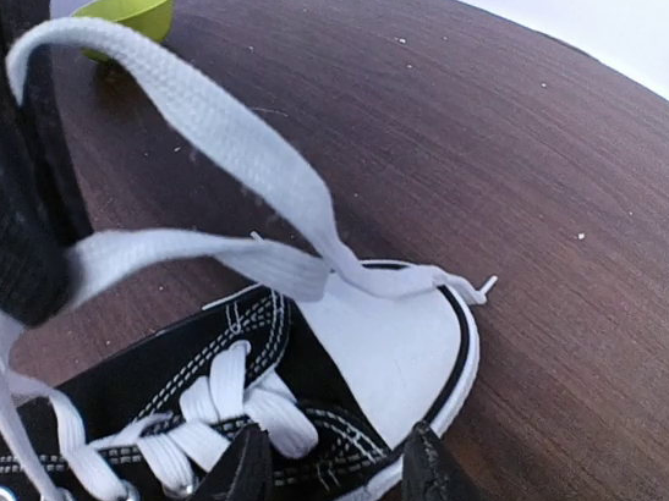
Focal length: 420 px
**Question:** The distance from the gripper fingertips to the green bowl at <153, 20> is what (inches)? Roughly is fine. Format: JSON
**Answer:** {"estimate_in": 14}

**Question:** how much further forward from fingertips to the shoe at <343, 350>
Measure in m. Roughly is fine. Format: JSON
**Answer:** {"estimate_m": 0.03}

